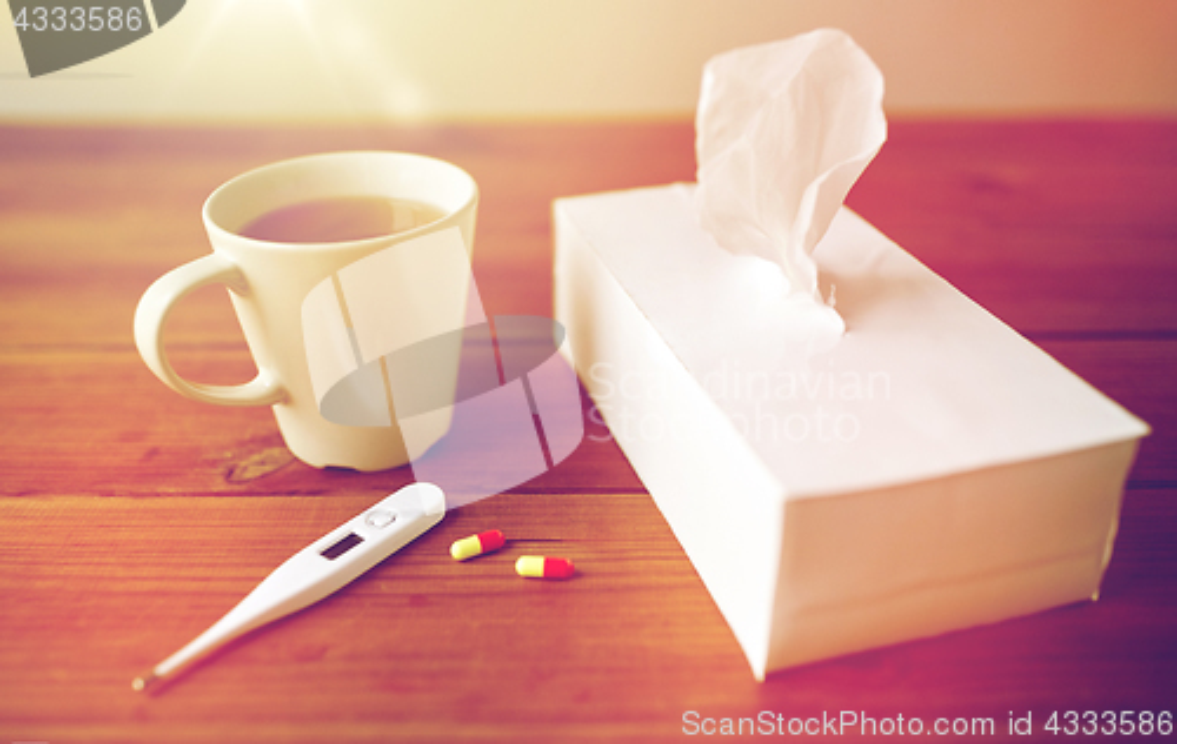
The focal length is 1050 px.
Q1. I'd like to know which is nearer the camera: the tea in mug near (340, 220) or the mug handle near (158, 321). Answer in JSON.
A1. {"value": "mug handle"}

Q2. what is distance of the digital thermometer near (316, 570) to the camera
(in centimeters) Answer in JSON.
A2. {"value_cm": 31.1}

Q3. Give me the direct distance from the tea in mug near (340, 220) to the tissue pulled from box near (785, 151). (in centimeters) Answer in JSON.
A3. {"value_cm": 15.9}

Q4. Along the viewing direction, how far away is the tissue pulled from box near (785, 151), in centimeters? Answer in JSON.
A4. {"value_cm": 35.2}

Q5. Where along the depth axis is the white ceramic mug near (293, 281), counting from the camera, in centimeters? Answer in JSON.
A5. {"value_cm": 31.6}

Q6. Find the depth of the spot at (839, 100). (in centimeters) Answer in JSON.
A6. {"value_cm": 35.5}

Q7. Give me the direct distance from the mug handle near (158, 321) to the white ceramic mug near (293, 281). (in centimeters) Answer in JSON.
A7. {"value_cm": 4.1}

